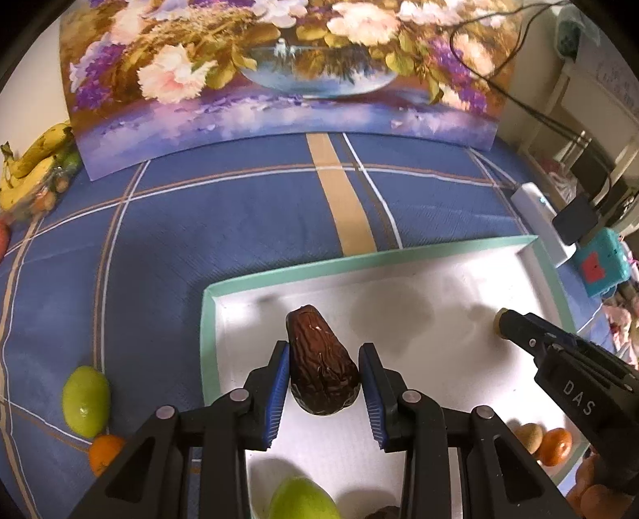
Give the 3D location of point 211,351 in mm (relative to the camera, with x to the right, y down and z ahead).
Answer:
(-58, 48, 118)

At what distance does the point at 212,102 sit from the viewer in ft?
0.69

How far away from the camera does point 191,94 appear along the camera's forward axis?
19.4cm

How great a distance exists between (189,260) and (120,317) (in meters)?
0.07

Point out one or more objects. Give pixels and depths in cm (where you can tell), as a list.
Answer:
- blue plaid tablecloth (236, 224): 18.4 cm
- dark brown wrinkled avocado-shaped fruit (322, 362): 10.1 cm
- green lime-like fruit (302, 505)
- floral painting (277, 69): 20.0 cm

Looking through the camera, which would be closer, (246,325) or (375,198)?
(246,325)

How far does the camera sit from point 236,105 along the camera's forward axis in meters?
0.22

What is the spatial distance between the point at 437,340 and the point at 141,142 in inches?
13.72

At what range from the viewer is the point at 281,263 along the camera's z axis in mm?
167

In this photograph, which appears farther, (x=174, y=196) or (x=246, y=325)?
(x=174, y=196)

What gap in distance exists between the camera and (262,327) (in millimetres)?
146

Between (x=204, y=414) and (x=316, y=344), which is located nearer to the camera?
(x=204, y=414)

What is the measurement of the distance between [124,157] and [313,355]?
0.30 metres

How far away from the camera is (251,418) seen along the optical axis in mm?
64

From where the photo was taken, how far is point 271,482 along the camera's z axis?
3.86 inches

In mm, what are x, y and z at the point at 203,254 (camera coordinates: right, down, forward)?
(-84, -5, 169)

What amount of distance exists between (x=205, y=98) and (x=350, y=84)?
0.15 m

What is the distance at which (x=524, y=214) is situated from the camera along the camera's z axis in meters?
0.24
